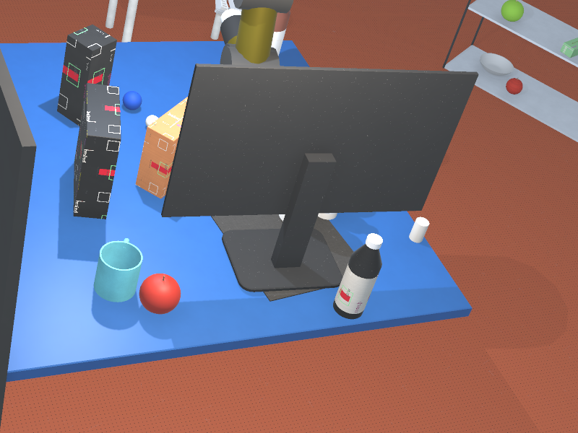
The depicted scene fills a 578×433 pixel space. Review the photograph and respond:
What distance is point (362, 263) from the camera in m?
2.094

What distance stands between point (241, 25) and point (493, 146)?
1.822 m

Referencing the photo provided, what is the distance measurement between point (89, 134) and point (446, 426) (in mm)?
1330

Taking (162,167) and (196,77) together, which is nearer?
(196,77)

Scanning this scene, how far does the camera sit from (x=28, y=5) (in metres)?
3.933

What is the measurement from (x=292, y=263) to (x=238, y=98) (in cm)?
42.5

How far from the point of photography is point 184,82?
265.1 centimetres

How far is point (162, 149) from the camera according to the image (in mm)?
2235

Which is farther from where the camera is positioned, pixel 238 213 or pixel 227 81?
pixel 238 213

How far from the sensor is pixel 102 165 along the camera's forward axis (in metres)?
2.131

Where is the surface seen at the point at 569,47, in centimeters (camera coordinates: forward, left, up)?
(401.7, -100.2, 60.5)

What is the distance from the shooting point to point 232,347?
81.48 inches

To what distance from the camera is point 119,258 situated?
2090mm

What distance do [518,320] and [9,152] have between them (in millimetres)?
2023

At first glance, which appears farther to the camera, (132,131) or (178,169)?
(132,131)

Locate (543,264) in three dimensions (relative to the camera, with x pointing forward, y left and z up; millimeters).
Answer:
(3530, -799, -151)

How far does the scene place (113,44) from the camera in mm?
2352
